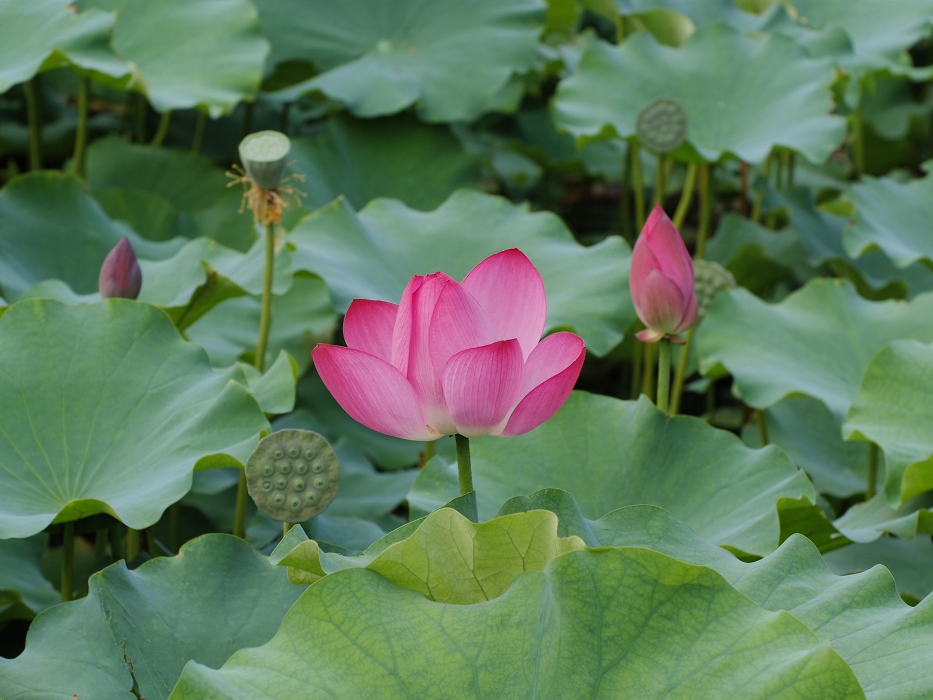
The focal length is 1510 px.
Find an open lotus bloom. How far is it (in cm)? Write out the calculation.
Pixel: (453, 356)
Edges: (321, 376), (578, 337)
Apparent size = √((578 − 321)² + (376 − 337)²) = 260 px
Real size ≈ 18.9 cm
Distance = focal length × real size / apparent size = 1510 × 18.9 / 260 = 109.8 cm
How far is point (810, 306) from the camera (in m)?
1.852
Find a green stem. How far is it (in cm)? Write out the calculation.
Pixel: (261, 367)
Edges: (239, 535), (273, 224)
Apparent size = √((273 − 239)² + (535 − 224)²) = 313 px
Real size ≈ 32.5 cm
Distance = focal length × real size / apparent size = 1510 × 32.5 / 313 = 156.8 cm
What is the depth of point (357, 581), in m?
1.053
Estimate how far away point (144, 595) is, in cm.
123.3
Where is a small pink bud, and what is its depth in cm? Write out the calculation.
Pixel: (662, 279)
Edges: (656, 205), (666, 335)
Apparent size = √((666 − 656)² + (335 − 205)²) = 130 px
Real size ≈ 11.6 cm
Distance = focal length × real size / apparent size = 1510 × 11.6 / 130 = 134.7 cm
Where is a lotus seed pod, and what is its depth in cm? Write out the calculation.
Pixel: (289, 477)
Edges: (247, 488), (337, 462)
Apparent size = √((337 − 247)² + (488 − 462)²) = 94 px
Real size ≈ 7.8 cm
Distance = focal length × real size / apparent size = 1510 × 7.8 / 94 = 125.3 cm
